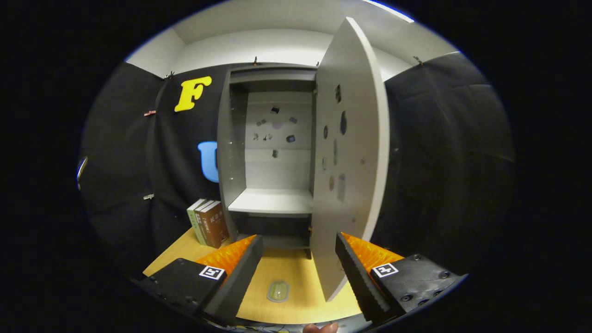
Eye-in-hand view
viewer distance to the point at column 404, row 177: 947 mm
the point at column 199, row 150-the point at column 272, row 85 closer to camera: the point at column 272, row 85
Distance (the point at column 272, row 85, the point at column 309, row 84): 164 mm
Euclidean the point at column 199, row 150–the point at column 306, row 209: 731 mm
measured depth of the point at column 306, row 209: 569 mm
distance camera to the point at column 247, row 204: 587 mm
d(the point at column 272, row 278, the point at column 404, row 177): 1115 mm
